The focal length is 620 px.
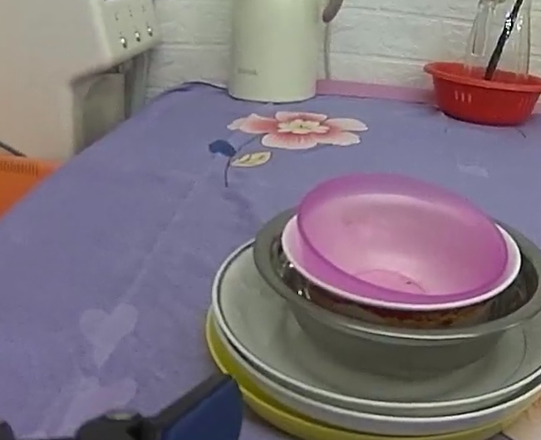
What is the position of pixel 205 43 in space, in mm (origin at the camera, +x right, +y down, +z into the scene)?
(-115, -287, 996)

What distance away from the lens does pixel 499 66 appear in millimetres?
795

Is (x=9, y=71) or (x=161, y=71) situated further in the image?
(x=161, y=71)

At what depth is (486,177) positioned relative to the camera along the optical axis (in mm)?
593

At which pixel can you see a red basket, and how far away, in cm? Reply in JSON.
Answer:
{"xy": [486, 91], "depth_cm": 77.6}

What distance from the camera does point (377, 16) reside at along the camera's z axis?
3.090ft

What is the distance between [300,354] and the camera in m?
0.275

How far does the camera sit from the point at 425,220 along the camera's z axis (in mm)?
316

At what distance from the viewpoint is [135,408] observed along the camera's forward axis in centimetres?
28.0

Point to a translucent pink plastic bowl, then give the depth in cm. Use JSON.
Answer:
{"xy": [399, 239], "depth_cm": 31.9}

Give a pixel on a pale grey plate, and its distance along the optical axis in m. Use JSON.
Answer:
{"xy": [266, 338], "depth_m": 0.283}

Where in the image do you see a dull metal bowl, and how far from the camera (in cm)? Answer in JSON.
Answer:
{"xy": [399, 338], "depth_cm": 23.4}

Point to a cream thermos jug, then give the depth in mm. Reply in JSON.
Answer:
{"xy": [278, 14], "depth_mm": 829}

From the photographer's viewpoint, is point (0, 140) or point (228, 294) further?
point (0, 140)

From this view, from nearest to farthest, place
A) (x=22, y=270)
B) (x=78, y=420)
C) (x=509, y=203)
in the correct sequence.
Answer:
(x=78, y=420) < (x=22, y=270) < (x=509, y=203)

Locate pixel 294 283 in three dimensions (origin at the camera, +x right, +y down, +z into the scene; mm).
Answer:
(10, 27, 268)

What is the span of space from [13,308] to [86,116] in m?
0.573

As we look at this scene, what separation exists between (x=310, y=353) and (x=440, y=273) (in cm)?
7.9

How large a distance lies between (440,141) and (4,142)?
0.611 metres

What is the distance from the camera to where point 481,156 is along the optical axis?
0.661m

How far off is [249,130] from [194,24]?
0.362 metres

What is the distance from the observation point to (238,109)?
81.6 centimetres
